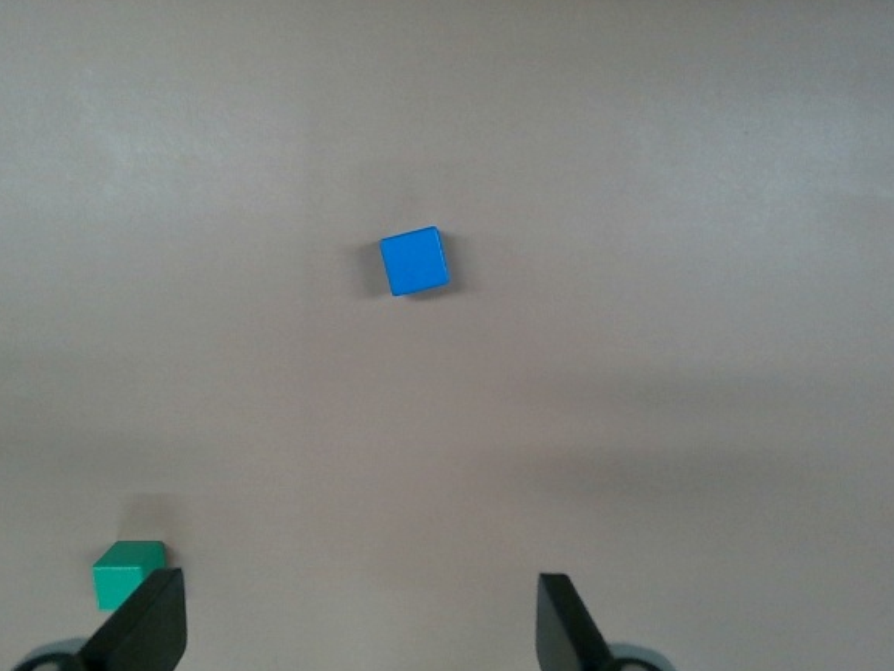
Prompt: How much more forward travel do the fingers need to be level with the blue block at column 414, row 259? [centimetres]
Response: 35.6 cm

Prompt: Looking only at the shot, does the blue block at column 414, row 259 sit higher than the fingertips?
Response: yes

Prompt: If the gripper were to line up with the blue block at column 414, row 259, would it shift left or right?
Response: right

